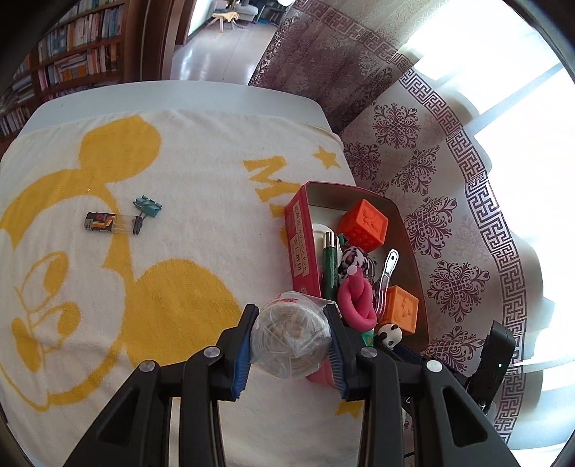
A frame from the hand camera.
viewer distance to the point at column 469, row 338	254 mm
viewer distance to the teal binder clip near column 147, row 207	219 mm
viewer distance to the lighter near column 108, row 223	193 mm
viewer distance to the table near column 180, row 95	316 mm
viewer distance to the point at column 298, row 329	96 mm
